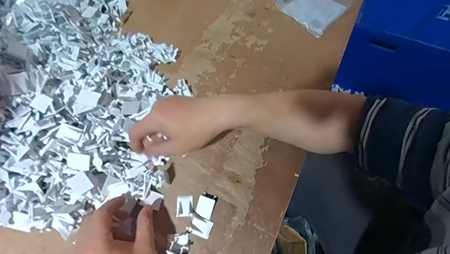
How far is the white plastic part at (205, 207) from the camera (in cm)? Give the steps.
Endpoints: (210, 194), (201, 217)
Physical size ≈ 3.6 cm
Size in pixels = √((210 − 201)² + (217 − 194)²) = 25 px
Focal length ≈ 240 px
Distance from the camera = focal length × physical size / size in pixels = 240 × 3.6 / 25 = 34.6 cm
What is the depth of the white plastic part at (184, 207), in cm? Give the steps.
Endpoints: (184, 195), (184, 217)
Physical size ≈ 3.1 cm
Size in pixels = 217 − 195 = 22 px
Distance from the camera = focal length × physical size / size in pixels = 240 × 3.1 / 22 = 33.8 cm
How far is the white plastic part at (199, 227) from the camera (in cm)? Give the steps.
Endpoints: (190, 222), (210, 231)
Physical size ≈ 3.1 cm
Size in pixels = √((210 − 190)² + (231 − 222)²) = 22 px
Distance from the camera = focal length × physical size / size in pixels = 240 × 3.1 / 22 = 33.8 cm
